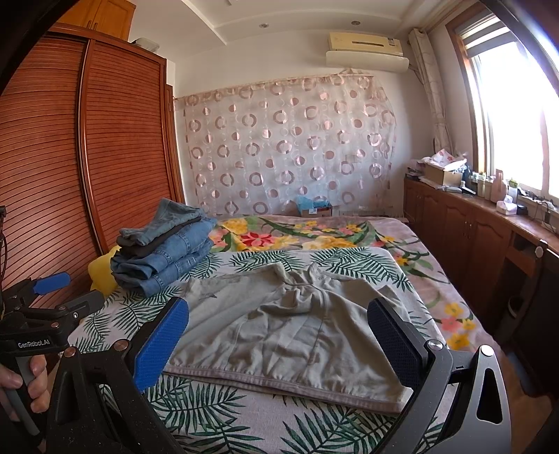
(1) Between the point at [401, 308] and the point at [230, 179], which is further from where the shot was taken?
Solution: Looks like the point at [230, 179].
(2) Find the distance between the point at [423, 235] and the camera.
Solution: Somewhere near 5.1 ft.
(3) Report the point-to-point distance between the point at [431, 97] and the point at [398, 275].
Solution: That's roughly 6.8 ft.
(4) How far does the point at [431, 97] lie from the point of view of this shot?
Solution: Roughly 4.2 ft from the viewpoint.
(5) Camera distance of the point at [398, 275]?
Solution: It's about 1.0 ft away.
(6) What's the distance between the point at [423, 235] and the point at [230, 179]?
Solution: roughly 6.0 ft
